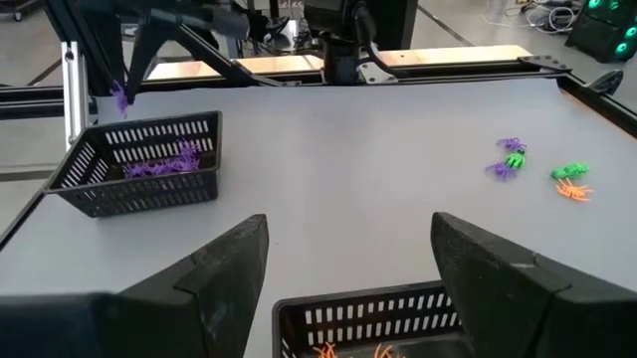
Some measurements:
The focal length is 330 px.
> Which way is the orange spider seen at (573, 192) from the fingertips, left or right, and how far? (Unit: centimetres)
It's 25.9 cm right.
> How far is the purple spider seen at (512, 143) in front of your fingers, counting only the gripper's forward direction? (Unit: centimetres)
Around 29.6 cm to go.
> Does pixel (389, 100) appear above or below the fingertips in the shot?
In the shot, pixel (389, 100) is above the fingertips.
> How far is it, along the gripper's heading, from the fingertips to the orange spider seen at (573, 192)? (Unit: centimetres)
21.8 cm more.
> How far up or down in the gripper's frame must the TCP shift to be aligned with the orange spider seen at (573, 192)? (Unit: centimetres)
Move the gripper 8.0 cm down.
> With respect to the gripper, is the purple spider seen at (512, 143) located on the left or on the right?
My answer: right.
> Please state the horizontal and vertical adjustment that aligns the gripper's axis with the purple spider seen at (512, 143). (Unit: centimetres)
Go 23.0 cm right and 4.7 cm down.
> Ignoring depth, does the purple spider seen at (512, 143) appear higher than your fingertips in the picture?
Yes.
